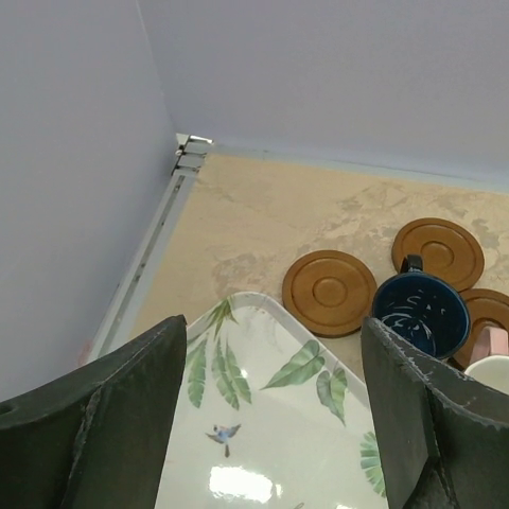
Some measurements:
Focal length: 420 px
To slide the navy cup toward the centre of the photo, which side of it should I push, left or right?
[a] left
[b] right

b

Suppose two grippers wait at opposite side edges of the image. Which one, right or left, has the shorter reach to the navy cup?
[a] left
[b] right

b

